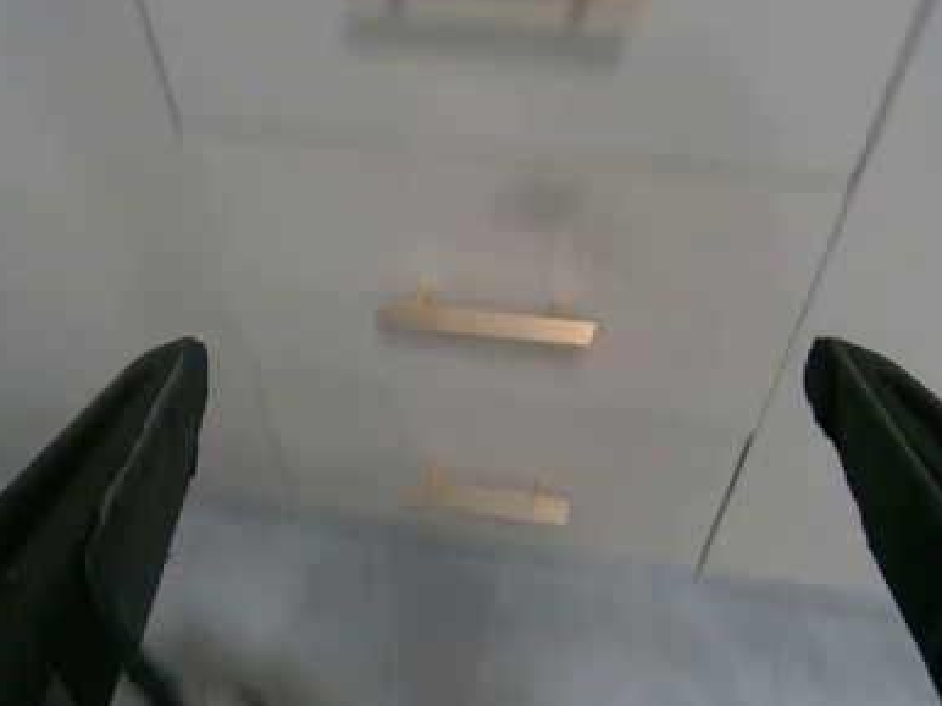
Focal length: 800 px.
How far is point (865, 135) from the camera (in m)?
0.435
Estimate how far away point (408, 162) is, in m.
0.497
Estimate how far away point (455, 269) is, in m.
0.554
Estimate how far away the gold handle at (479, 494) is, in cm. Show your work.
Physical size ≈ 13.3 cm
Edge pixels: (421, 487), (566, 505)
Size in the image = √((566 - 421)² + (505 - 487)²) = 146 px
Distance from the camera = focal length × physical size / size in the image = 800 × 13.3 / 146 = 72.9 cm
